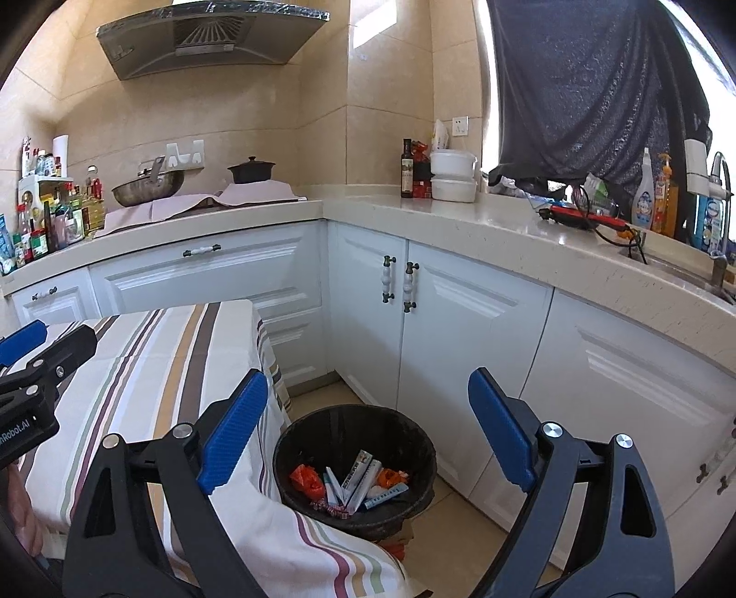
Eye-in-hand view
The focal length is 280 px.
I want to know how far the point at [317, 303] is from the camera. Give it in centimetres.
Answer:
approx. 101.4 centimetres
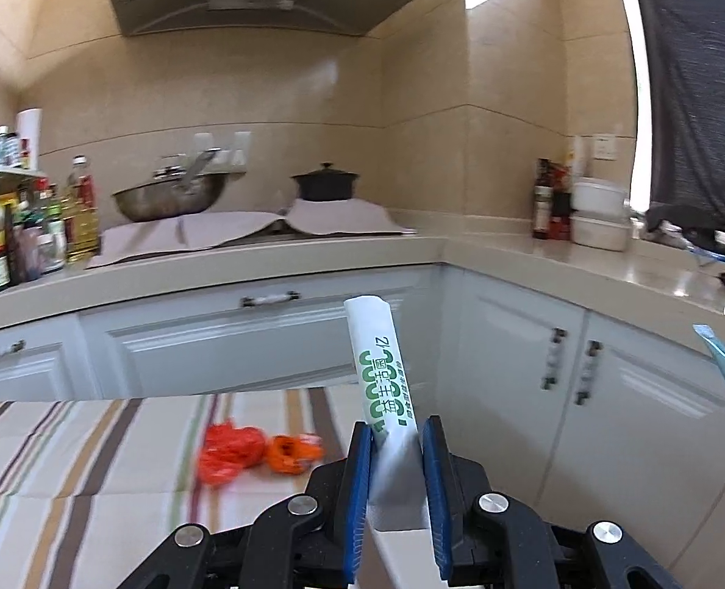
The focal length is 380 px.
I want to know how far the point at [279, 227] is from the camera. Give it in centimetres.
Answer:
approx. 76.2 centimetres
